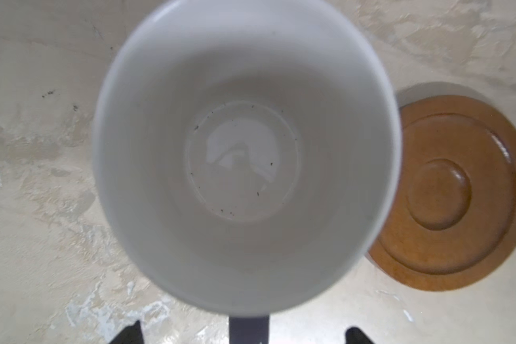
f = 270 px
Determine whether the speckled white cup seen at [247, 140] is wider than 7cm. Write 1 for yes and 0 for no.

1

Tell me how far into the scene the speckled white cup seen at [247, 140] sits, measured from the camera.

The depth is 6.3in.

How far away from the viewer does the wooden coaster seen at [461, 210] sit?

Looks like 6.4in.

